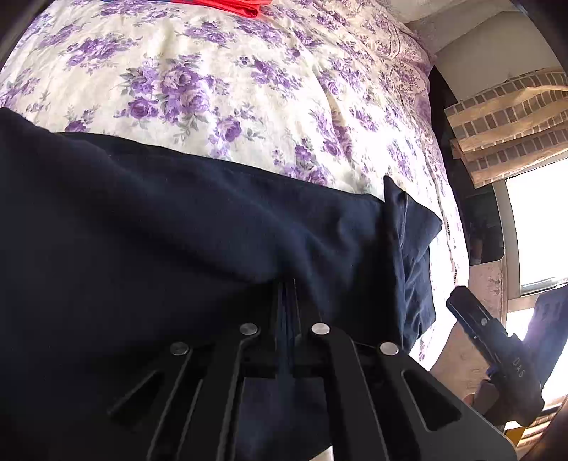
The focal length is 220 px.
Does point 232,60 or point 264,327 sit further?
point 232,60

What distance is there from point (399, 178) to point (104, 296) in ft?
1.08

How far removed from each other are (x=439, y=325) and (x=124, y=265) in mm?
425

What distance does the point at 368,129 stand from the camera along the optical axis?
245 millimetres

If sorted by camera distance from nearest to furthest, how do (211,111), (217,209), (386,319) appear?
1. (217,209)
2. (211,111)
3. (386,319)

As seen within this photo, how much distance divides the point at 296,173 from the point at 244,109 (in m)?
0.06

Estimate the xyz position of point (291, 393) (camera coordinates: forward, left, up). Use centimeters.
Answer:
(9.9, -0.5, -9.1)

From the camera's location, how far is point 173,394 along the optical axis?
4.3 cm

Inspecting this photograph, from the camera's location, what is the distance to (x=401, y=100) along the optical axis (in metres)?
0.45

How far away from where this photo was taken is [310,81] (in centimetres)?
19.3

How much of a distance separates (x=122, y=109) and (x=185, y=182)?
0.239 ft

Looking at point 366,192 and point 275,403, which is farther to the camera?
point 366,192

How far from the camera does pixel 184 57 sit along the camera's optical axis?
0.11 meters

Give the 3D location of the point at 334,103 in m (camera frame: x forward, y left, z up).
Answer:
(0.211, -0.059, 0.146)

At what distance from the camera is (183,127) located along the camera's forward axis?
0.11 meters

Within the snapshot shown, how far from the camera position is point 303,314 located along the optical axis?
87 millimetres

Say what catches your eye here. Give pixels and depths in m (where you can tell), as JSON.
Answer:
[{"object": "pants", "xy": [177, 231], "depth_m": 0.087}, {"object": "curtain", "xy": [507, 120]}, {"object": "bright window", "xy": [539, 220]}]

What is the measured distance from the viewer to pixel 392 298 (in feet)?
0.49
